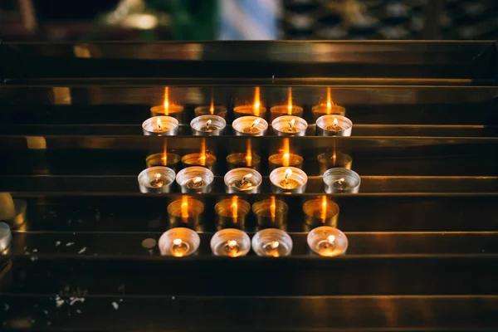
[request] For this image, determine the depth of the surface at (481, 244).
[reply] 0.775 m
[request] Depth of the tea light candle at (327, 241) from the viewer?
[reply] 0.764 m
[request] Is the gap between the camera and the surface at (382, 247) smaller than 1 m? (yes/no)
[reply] Yes
